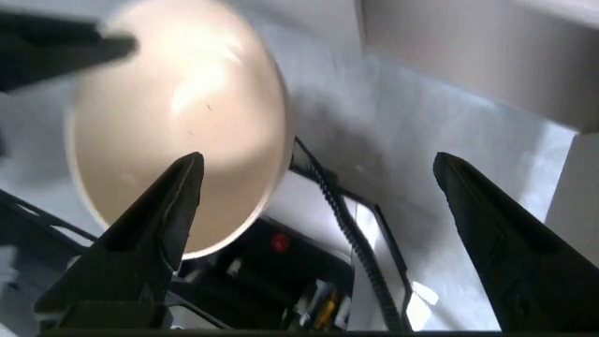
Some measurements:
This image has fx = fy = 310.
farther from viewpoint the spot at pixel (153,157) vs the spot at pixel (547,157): spot at pixel (547,157)
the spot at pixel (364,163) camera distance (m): 0.693
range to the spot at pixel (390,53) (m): 0.538
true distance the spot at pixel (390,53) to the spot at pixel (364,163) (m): 0.244
